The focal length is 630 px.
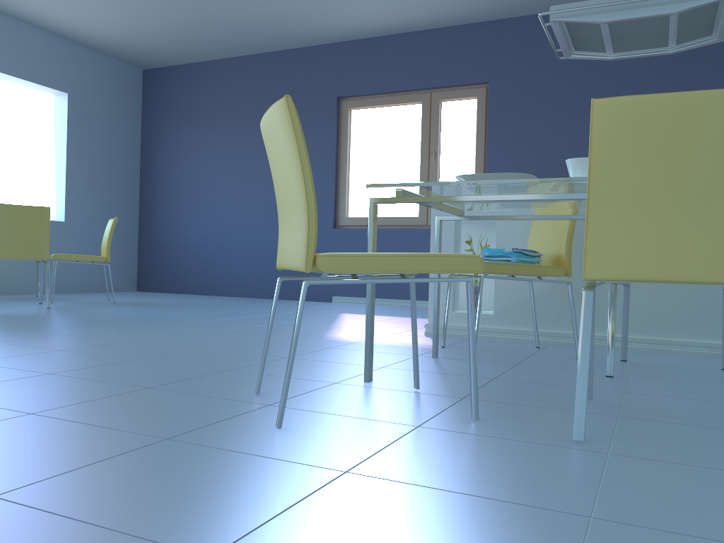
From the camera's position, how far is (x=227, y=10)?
17.5 ft

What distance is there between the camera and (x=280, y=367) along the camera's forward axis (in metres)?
2.11

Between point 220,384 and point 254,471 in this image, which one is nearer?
point 254,471

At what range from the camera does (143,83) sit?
7.06 m

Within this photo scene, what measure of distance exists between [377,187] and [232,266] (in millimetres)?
4900

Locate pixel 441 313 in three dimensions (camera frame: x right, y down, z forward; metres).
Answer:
(0.41, 0.22, 3.26)

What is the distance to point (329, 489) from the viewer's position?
967 millimetres

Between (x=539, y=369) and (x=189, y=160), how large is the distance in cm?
540

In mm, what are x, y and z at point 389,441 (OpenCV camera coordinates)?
(54, 338, 1246)

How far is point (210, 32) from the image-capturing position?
230 inches

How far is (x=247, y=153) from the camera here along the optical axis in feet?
21.2

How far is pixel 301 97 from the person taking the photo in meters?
6.18

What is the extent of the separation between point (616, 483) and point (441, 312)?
7.32 feet

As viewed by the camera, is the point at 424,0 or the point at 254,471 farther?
the point at 424,0

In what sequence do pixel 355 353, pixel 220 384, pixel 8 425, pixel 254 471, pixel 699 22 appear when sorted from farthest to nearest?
1. pixel 699 22
2. pixel 355 353
3. pixel 220 384
4. pixel 8 425
5. pixel 254 471

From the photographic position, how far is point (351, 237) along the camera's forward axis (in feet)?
19.5

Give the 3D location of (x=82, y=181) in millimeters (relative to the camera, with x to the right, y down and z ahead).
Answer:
(-2843, -916, 6374)

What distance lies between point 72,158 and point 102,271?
47.2 inches

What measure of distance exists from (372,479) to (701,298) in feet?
7.50

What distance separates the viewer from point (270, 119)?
140cm

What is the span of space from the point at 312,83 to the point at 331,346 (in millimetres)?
4057

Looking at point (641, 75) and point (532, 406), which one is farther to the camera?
point (641, 75)

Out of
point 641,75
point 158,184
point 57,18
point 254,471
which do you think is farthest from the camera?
point 158,184
